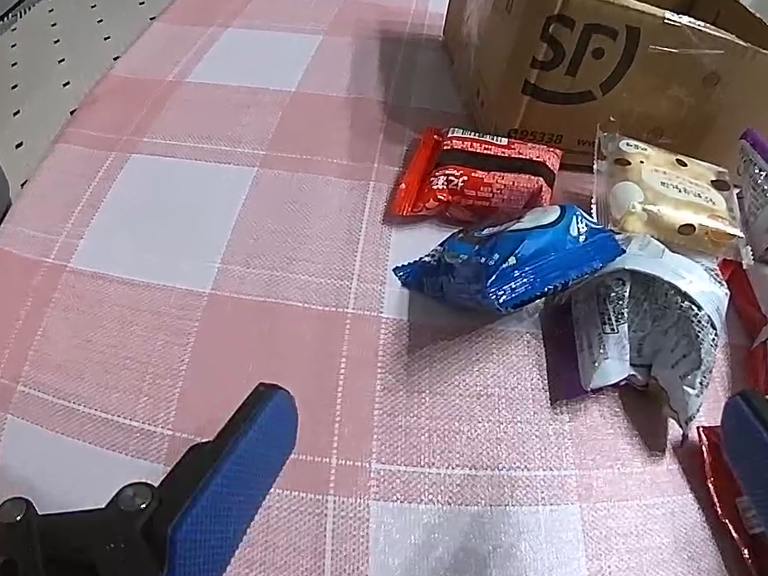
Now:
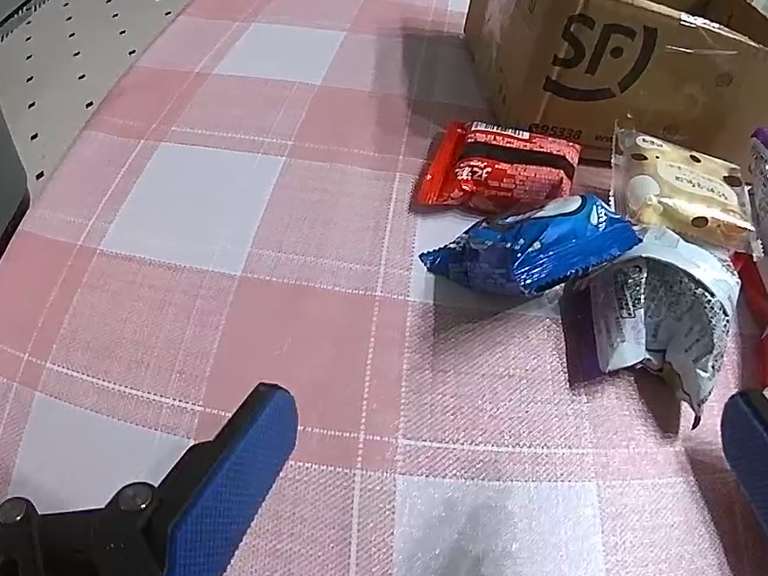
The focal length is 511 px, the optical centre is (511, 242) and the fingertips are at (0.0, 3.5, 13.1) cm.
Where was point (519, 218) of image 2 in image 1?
[495, 230]
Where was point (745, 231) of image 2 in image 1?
[734, 237]
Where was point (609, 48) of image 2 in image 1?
[589, 49]
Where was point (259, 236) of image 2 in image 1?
[229, 250]
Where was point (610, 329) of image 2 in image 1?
[593, 345]
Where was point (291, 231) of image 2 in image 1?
[262, 245]
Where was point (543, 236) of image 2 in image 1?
[519, 249]
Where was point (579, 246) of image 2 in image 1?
[558, 259]
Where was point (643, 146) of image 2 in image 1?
[627, 150]
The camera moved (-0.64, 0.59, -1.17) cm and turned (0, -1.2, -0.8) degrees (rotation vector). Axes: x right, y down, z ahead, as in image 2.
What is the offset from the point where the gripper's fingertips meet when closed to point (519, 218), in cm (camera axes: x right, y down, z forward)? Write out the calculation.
Same point in image 1: (495, 230)
Lens distortion: small
Without the rotation = (495, 230) rotated by (0, 1.2, 0.8) degrees = (506, 230)
Parallax in x = 506 - 519 = -13 px
Pixels from centre = 506 - 511 = -5 px
Depth = (focal length * move right - pixels from centre * move ahead) / parallax = (511 * (-0.64) - (-5) * (-1.17)) / (-13) = (-327.04 - 5.85) / (-13) = -332.89 / (-13) = 25.6 cm
Right of the camera = (x - centre x) * depth / focal length = (519 - 511) * 25.6 / 511 = 0.4 cm
Down from the camera = (y - centre y) * depth / focal length = (218 - 242) * 25.6 / 511 = -1.2 cm
From the fingertips = (right, down, depth) - fingertips = (0.4, -1.2, 25.6) - (0.0, 3.5, 13.1) = (0.4, -4.7, 12.5) cm
Would the fingertips close on that exact spot? no
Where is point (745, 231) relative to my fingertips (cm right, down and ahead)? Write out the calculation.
Same point in image 1: (734, 237)
Lens distortion: too large to triangulate
Depth by eye ≈ 29.1 cm
Right of the camera ≈ 14.4 cm
Down from the camera ≈ -0.7 cm
From the fingertips = (right, down, depth) - fingertips = (14.4, -0.7, 29.1) - (0.0, 3.5, 13.1) = (14.4, -4.2, 16.0) cm
Would the fingertips close on that exact spot? no
